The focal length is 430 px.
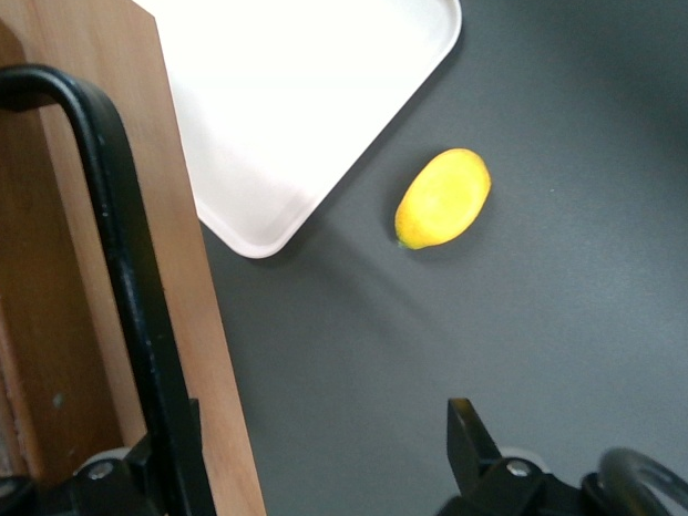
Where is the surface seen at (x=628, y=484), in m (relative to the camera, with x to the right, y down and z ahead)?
(0.059, 0.047, 0.087)

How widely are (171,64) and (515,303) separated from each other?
0.363 meters

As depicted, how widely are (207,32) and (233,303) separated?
239 mm

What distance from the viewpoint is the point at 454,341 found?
14.45 inches

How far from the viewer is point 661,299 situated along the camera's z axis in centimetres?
33.5

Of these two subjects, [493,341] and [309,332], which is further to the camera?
[309,332]

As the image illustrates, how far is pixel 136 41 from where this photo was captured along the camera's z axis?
18.8cm

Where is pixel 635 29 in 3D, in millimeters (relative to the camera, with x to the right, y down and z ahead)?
(217, -170, 314)

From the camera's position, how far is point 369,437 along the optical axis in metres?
0.392

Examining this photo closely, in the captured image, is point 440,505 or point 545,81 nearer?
point 545,81

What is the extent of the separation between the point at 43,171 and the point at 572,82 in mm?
349

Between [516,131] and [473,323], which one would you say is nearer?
[516,131]

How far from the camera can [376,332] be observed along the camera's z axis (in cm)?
37.8

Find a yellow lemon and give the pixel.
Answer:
[443,198]

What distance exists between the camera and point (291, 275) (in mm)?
384

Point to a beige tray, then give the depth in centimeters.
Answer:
[308, 94], 35.9 centimeters

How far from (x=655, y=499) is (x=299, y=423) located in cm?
35.1

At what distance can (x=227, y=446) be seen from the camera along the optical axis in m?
0.193

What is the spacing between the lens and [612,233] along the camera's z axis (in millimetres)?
335
